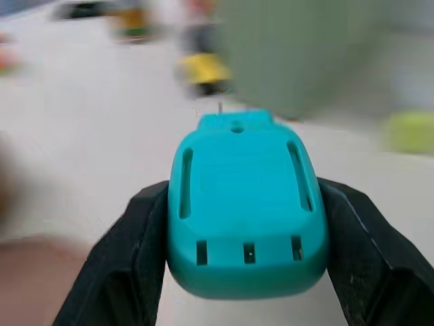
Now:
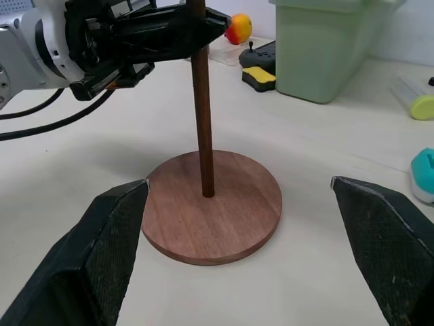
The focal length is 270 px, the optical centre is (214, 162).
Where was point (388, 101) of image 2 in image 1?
[380, 121]
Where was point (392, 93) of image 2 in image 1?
[388, 104]
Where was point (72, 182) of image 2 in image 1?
out of view
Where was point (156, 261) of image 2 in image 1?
out of view
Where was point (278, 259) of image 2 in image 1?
out of view
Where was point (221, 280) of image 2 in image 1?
out of view
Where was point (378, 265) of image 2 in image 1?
on the gripper
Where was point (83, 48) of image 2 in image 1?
out of view
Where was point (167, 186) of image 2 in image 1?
out of view
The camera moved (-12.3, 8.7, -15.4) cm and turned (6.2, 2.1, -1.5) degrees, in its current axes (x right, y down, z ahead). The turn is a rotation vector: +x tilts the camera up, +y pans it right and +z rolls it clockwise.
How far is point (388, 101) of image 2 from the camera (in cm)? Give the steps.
Same point in image 1: (380, 121)
Lens distortion: small
With the camera's turn undone = (380, 121) rotated by (-6.2, -2.1, 1.5) degrees = (366, 155)
Parallax in y = 155 - 101 = 54 px
Pixels from centre = 155 - 162 = -7 px
Depth = (focal length * move down - pixels from centre * move ahead) / parallax = (270 * 8.7 - (-7) * (-15.4)) / 54 = (2349 - 107.8) / 54 = 2241.2 / 54 = 41.5 cm
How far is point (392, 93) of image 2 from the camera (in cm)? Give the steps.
Same point in image 1: (388, 104)
Lens distortion: small
With the camera's turn undone = (388, 104) rotated by (-6.2, -2.1, 1.5) degrees = (373, 139)
Parallax in y = 139 - 93 = 46 px
Pixels from centre = 139 - 162 = -23 px
Depth = (focal length * move down - pixels from centre * move ahead) / parallax = (270 * 8.7 - (-23) * (-15.4)) / 46 = (2349 - 354.2) / 46 = 1994.8 / 46 = 43.4 cm
